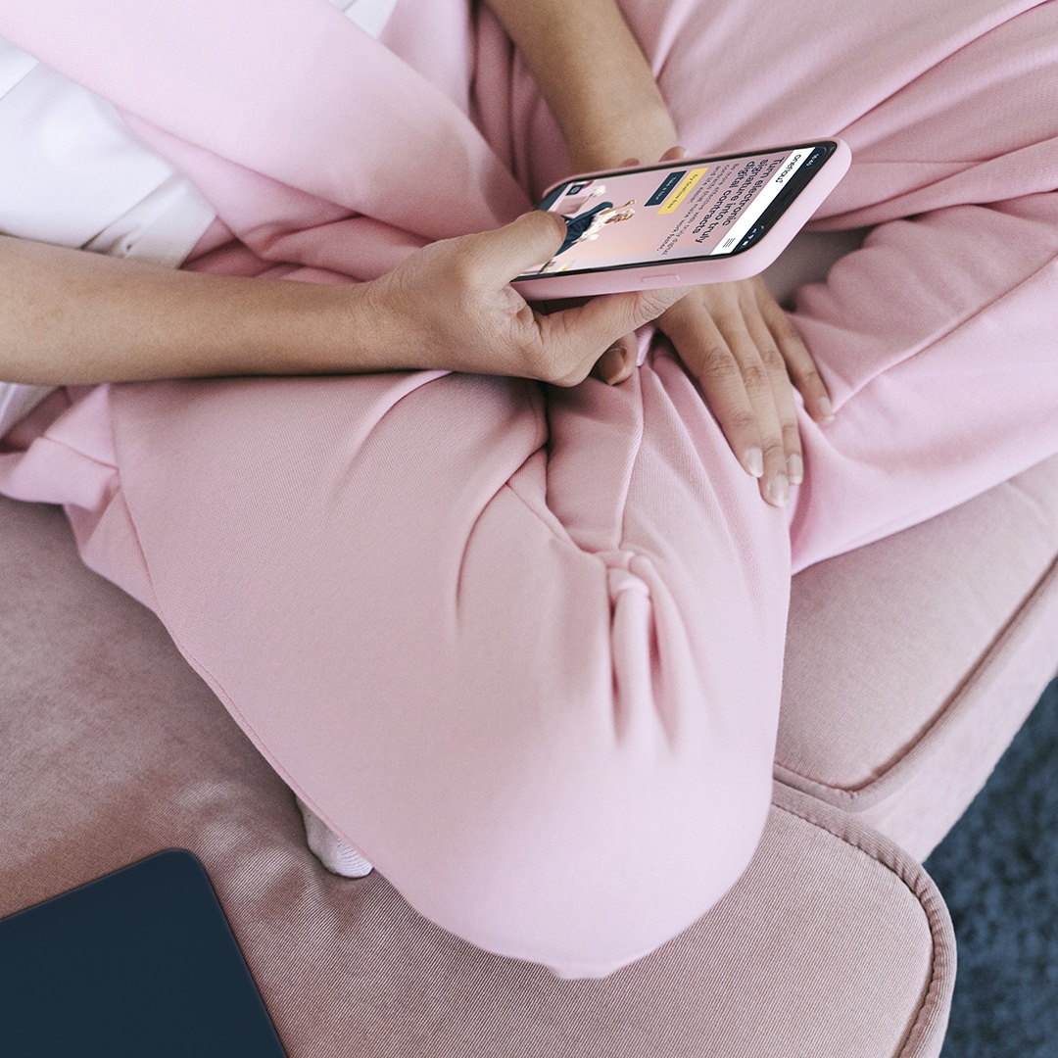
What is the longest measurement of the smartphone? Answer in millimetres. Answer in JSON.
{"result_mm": 142}

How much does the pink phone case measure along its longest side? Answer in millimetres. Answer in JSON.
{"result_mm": 136}

